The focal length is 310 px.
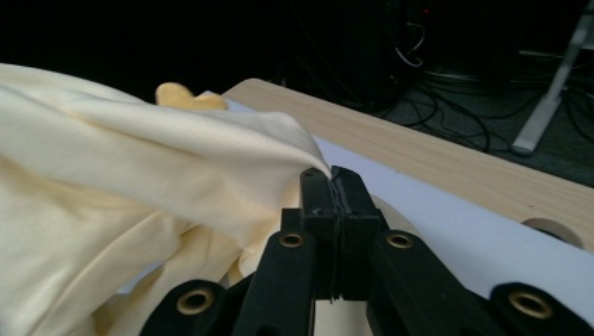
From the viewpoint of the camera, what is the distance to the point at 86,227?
0.438ft

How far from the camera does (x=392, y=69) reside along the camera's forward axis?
1.456 meters

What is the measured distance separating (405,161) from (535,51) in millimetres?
1652

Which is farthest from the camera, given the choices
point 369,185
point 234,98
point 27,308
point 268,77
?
point 268,77

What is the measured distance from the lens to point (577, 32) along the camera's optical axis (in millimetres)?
1170

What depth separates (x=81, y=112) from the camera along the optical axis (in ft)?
0.360

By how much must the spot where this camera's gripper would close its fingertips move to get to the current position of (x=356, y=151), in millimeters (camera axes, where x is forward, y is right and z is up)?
(303, 74, 32)

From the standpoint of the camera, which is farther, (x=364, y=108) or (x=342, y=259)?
(x=364, y=108)

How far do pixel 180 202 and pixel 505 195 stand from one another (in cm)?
33.2

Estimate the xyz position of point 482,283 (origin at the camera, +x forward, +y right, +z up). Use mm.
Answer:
(247, 153, -94)

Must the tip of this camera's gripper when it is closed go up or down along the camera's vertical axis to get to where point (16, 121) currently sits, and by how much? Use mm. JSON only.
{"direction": "up", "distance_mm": 25}

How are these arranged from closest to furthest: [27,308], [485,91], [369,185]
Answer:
1. [27,308]
2. [369,185]
3. [485,91]

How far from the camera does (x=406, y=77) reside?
1.559 meters

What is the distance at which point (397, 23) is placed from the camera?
1310mm

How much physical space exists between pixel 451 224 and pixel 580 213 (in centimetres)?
12.7

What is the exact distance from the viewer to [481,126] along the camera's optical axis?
1.354 m

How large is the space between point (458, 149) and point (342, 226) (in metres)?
0.361

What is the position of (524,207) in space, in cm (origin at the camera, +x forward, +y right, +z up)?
(30.7, 23.3, -3.9)

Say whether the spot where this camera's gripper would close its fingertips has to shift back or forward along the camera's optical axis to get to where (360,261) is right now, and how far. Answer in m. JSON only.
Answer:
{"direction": "back", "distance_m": 0.035}

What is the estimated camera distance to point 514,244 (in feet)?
0.867

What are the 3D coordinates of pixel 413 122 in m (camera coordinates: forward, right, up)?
(1.455, 0.567, 0.224)

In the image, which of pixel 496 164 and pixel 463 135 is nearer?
pixel 496 164

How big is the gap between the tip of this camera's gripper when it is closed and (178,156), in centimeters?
6.0

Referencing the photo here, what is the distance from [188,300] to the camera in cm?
5.7

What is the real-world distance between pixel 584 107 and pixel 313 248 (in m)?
1.790

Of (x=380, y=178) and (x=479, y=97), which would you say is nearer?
(x=380, y=178)

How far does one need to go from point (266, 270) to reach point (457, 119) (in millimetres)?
1569
